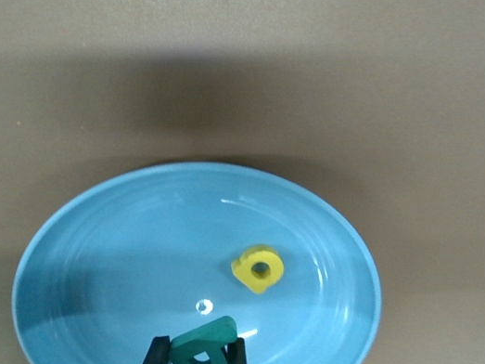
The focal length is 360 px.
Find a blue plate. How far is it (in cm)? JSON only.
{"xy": [127, 267], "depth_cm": 20.0}
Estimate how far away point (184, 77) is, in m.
0.159
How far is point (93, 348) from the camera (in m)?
0.222
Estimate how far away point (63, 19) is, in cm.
14.6
